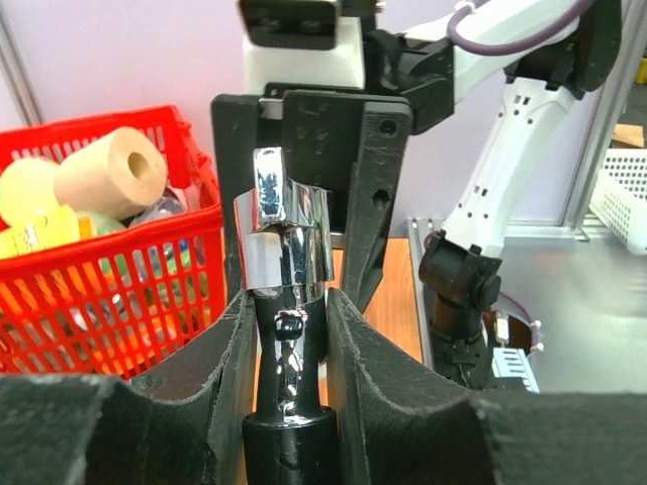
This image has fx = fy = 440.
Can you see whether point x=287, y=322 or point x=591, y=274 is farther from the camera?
point x=591, y=274
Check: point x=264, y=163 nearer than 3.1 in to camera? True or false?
false
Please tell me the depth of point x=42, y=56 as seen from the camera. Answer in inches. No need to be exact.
30
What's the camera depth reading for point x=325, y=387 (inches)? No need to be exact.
5
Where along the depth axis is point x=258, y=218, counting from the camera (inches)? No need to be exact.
5
